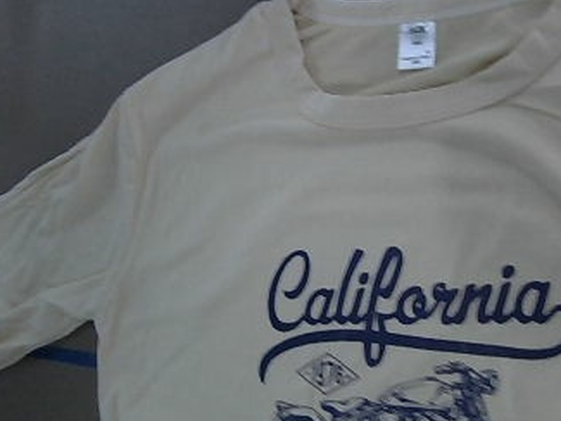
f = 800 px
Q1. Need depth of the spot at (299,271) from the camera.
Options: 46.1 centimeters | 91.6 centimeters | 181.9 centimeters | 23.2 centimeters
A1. 46.1 centimeters

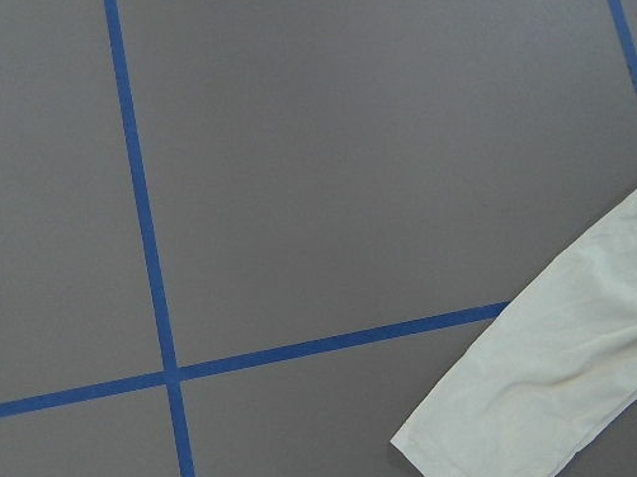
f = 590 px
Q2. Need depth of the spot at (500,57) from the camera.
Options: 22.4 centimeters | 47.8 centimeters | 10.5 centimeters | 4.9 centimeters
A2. 47.8 centimeters

